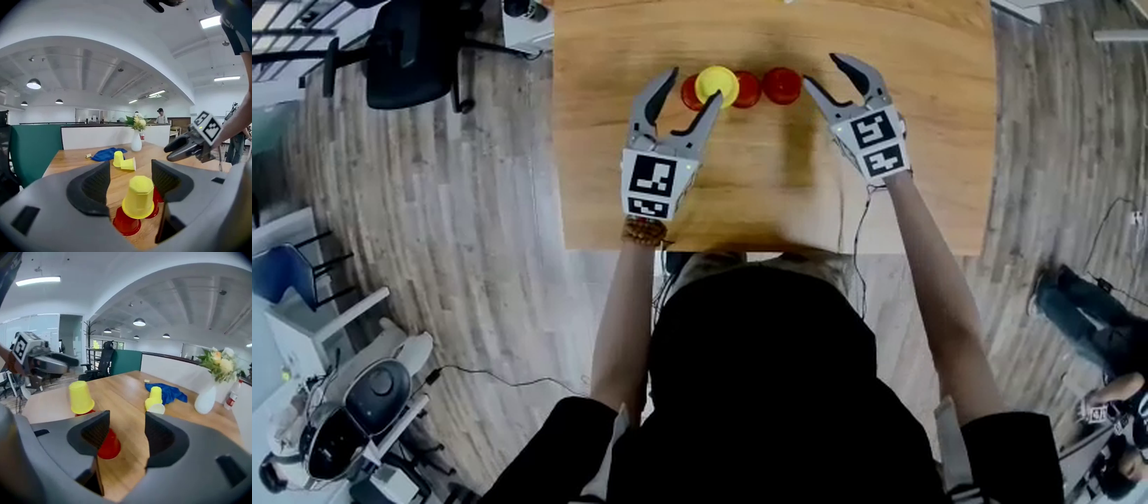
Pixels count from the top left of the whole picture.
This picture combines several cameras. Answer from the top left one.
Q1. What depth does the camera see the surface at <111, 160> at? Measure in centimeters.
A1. About 47.9cm

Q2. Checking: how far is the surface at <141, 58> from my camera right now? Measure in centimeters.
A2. About 99.3cm

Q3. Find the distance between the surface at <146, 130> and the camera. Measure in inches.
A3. About 42.0in

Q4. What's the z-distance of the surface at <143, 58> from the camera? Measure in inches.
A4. About 39.8in

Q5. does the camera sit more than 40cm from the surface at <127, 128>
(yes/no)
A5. Yes

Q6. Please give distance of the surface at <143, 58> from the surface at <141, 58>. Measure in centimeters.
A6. About 3.8cm

